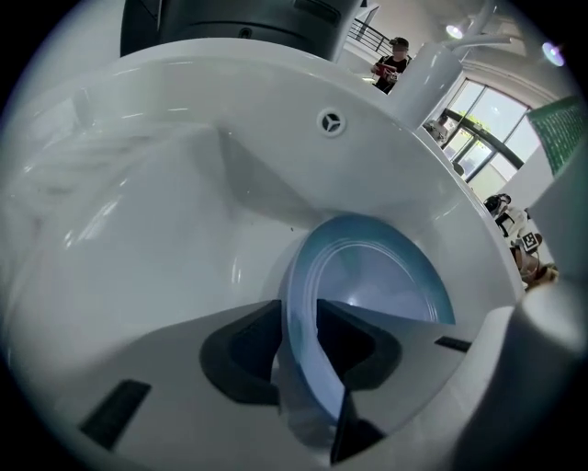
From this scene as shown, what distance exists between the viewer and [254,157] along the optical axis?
12.1cm

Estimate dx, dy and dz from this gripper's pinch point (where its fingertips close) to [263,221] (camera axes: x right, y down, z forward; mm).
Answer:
(-49, -67, 49)

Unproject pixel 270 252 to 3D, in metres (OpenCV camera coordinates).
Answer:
(-0.030, 0.022, 0.150)

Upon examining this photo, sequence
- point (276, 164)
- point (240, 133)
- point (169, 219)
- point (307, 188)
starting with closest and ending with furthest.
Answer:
point (169, 219), point (240, 133), point (276, 164), point (307, 188)

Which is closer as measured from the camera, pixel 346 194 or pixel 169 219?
pixel 169 219

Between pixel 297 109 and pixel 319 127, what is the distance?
0.026 metres

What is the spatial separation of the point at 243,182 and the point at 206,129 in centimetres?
6.2

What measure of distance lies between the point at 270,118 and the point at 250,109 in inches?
0.74

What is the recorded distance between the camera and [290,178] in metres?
0.144

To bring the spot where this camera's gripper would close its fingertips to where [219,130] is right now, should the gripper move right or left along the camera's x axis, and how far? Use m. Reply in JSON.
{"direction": "left", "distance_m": 0.076}

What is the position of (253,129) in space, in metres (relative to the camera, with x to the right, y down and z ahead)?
(-0.040, -0.092, 0.103)

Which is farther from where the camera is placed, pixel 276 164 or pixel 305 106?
pixel 276 164

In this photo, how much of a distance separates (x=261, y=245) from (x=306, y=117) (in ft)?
0.440

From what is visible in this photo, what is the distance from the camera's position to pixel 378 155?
0.129 meters

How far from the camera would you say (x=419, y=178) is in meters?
0.145

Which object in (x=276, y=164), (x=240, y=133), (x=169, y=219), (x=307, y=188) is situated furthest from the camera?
(x=307, y=188)

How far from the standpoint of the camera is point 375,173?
14.3 centimetres

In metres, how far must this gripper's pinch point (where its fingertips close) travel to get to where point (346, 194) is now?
0.126

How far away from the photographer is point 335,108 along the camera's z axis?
0.096 m

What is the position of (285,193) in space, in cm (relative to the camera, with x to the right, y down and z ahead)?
(-1.5, -4.5, 15.5)

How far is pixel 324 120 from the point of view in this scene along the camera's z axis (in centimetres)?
10.4

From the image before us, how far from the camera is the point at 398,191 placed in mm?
156

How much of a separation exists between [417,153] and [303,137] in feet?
0.463

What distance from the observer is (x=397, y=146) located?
0.120m

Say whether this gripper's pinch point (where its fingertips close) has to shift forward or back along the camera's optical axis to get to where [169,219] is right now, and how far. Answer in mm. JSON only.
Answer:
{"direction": "back", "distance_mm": 29}

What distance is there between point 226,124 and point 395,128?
0.544ft
